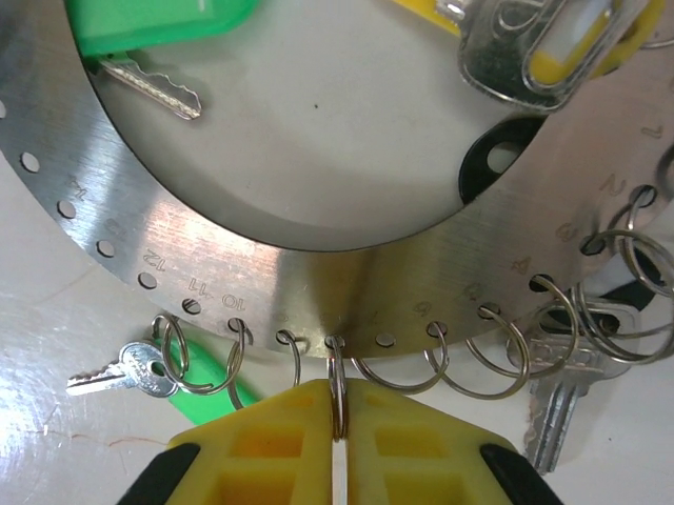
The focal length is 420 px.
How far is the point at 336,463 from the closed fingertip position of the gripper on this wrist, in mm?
31

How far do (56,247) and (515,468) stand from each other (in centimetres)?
10.9

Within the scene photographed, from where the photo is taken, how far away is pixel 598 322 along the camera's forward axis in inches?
3.33

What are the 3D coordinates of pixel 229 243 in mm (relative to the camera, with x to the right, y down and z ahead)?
(-22, -2, 87)

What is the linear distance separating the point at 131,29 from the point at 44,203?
1.67 inches

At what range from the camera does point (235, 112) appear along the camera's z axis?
8.2 centimetres

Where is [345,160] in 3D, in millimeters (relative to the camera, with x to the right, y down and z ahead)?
(2, -18, 83)

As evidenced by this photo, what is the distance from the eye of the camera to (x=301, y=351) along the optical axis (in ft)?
0.312

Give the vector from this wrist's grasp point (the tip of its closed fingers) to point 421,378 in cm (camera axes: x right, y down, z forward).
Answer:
(2.0, -0.3, 0.7)

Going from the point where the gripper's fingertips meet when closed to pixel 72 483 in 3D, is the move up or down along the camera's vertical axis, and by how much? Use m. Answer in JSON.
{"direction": "down", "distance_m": 0.045}

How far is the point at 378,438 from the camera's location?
6.9cm

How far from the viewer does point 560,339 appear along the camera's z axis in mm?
87

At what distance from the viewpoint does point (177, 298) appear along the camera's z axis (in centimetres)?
9.5

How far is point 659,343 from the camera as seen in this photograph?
0.289 ft

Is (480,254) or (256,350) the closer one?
(480,254)

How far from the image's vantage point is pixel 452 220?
7.9cm

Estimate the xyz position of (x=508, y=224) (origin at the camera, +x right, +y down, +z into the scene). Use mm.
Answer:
(32, -5, 77)

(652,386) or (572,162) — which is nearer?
(572,162)

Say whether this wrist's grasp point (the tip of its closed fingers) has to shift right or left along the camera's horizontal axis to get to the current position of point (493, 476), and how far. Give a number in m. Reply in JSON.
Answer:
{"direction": "right", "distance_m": 0.020}

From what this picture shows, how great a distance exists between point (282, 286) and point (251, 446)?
3.2 centimetres

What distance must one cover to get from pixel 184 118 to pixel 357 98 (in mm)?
36

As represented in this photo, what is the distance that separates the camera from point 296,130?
0.269ft

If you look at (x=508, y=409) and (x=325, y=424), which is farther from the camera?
(x=508, y=409)
